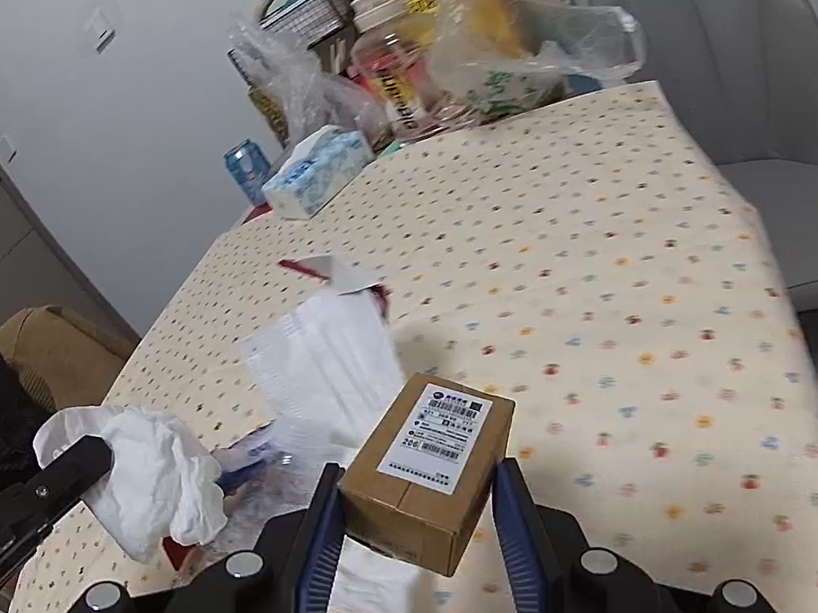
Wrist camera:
Tell me the width of the small brown cardboard box seen at x=415, y=489 in the real world. I need it in cm. Leave out the unit.
Answer: 3.2
Kindly provide the distance between the cloth seen at x=573, y=265 and the small brown cardboard box seen at x=415, y=489. I need it in cm. Leave out the unit.
Answer: 25.0
